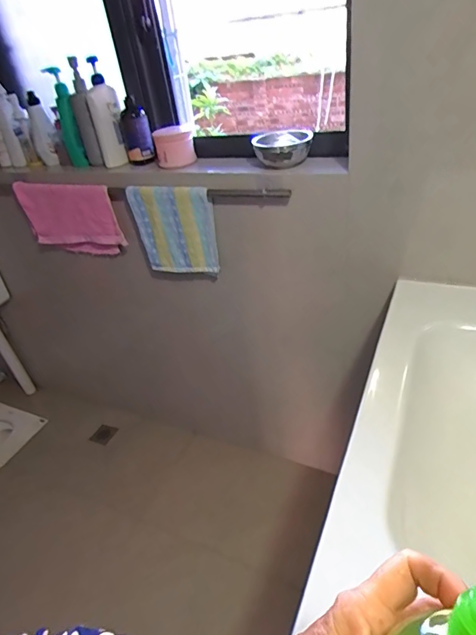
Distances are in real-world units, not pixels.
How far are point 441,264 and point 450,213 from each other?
13.0cm

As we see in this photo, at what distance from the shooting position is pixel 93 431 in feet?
5.879

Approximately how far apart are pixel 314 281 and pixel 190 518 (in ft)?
3.037

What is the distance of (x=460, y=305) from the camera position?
852 millimetres

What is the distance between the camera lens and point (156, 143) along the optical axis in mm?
1096

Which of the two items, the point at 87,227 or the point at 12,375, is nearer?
the point at 87,227

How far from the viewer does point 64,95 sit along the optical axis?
48.36 inches

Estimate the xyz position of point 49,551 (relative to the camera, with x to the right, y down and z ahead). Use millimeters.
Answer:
(-654, 811, 1466)

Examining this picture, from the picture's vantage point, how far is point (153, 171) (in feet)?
3.827

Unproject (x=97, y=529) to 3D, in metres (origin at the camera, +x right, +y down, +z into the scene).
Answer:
(-0.498, 0.752, 1.497)

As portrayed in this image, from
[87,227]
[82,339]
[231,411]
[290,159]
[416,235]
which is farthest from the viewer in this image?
[82,339]

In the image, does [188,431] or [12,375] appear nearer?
[188,431]

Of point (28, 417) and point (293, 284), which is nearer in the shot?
point (293, 284)

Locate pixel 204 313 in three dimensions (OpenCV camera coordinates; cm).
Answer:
(-11.1, -1.3, 138.5)

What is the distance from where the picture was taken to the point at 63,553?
1.457 m

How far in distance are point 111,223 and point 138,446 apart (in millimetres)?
885

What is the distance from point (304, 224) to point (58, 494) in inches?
52.87

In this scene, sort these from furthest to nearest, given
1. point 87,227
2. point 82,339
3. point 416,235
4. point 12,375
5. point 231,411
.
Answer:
point 12,375 → point 82,339 → point 231,411 → point 87,227 → point 416,235

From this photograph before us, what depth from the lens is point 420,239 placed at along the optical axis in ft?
3.663

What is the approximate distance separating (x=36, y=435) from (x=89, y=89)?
1435 mm

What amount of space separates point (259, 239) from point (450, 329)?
53.0 cm

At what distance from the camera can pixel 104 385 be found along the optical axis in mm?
1813

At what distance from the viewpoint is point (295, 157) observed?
0.960m
